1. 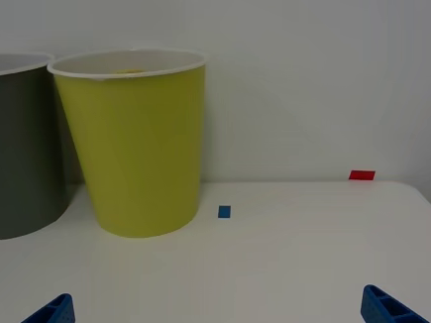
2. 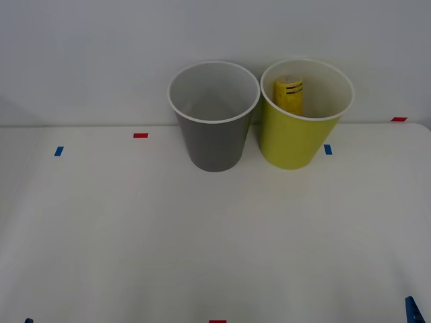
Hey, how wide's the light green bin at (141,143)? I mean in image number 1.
~175 mm
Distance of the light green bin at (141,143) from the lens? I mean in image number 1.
~474 mm
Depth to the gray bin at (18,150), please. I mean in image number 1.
~501 mm
